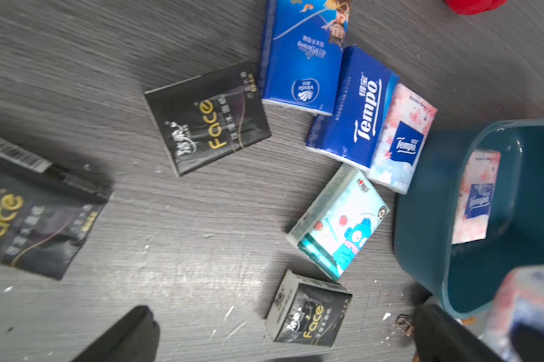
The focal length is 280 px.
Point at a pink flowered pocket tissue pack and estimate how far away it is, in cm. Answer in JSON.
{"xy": [412, 113], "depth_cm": 22.2}
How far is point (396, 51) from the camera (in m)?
0.24
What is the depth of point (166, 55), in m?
0.16
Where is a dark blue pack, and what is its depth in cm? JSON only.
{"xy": [343, 136], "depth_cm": 19.5}
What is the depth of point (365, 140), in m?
0.20
